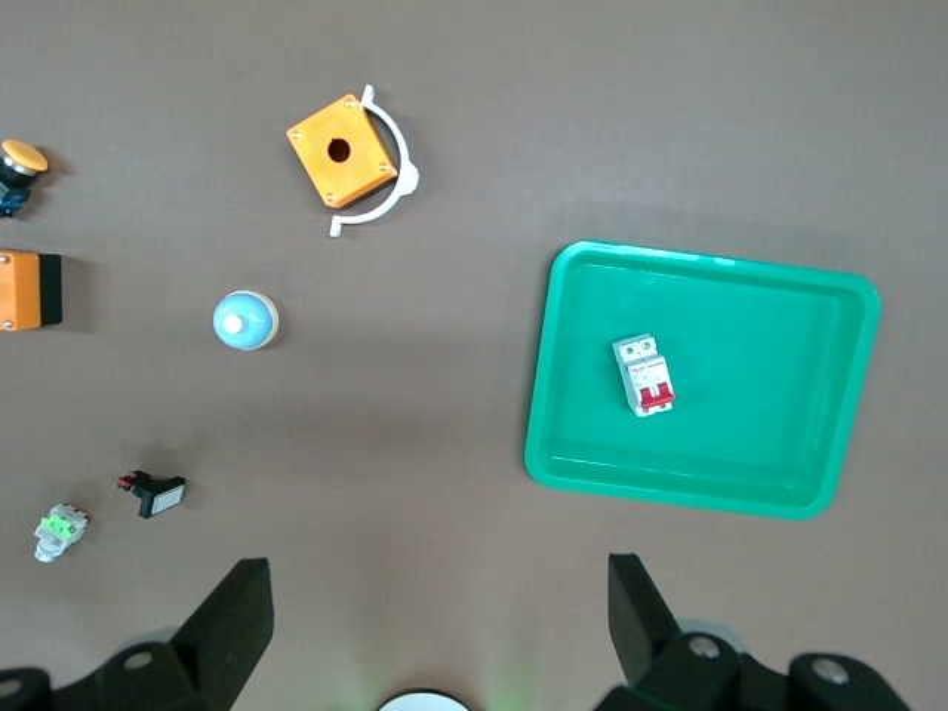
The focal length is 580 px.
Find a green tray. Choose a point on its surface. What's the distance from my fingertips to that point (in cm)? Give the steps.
Where the fingertips would meet: at (439, 566), depth ≈ 16.4 cm
Green tray: at (562, 443), depth ≈ 63.7 cm
Ahead = object depth - fingertip depth = 63.7 - 16.4 = 47.3 cm
Right of the fingertips ≈ 10.5 cm
Down from the fingertips ≈ 3.5 cm
Distance = sqrt(ahead^2 + right^2 + down^2) = sqrt(47.3^2 + 10.5^2 + 3.5^2) = 48.6 cm
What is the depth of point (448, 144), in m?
0.58
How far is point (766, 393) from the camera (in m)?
0.61
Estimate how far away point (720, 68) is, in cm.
56.0
